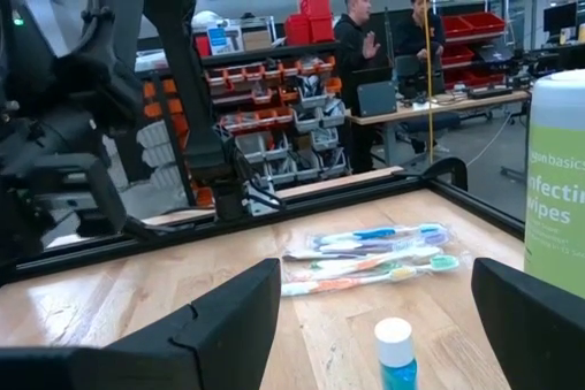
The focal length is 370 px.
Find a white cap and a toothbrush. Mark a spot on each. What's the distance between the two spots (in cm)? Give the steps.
White cap: at (393, 331), depth ≈ 22.6 cm
Toothbrush: at (393, 230), depth ≈ 55.0 cm
Difference in the image plane ≈ 6.5 cm
Depth difference = 55.0 - 22.6 = 32.4 cm
Distance = √(difference in the image plane² + depth difference²) = √(6.5² + 32.4²) = 33.0 cm
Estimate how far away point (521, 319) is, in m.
0.082
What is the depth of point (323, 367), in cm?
32.7
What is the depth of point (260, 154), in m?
2.277
